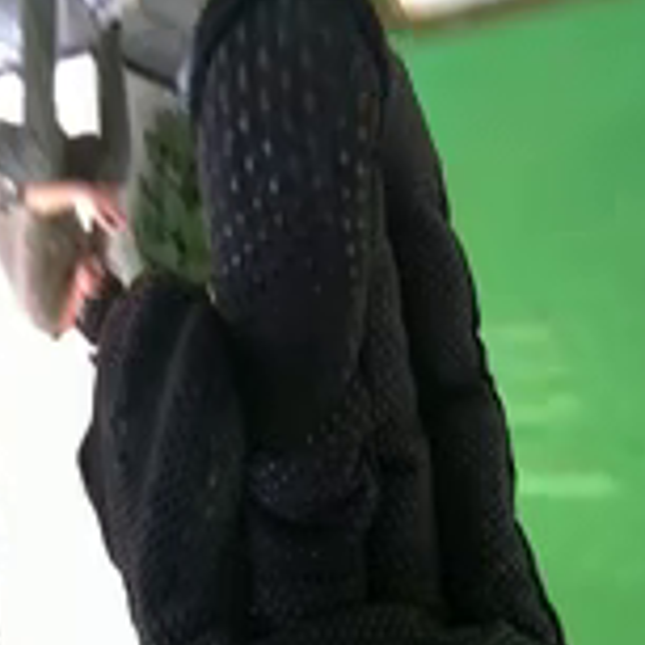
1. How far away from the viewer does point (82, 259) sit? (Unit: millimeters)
2089 millimeters
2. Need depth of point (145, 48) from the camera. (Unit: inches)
106.4 inches
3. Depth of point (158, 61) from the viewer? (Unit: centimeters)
282.9 centimeters
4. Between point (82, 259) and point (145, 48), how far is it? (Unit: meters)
0.927 meters
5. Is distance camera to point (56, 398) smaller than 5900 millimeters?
yes
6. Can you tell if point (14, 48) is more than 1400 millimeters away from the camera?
yes
